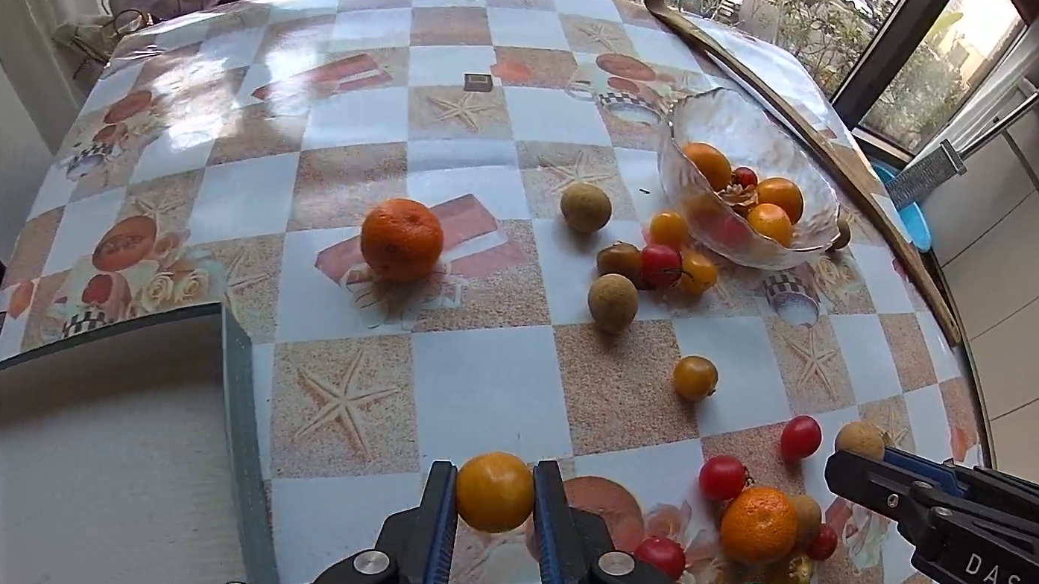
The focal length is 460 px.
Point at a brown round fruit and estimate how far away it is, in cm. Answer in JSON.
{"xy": [613, 300], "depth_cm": 20.5}
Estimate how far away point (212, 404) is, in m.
0.180
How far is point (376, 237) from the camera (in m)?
0.191
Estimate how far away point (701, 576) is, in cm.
18.1
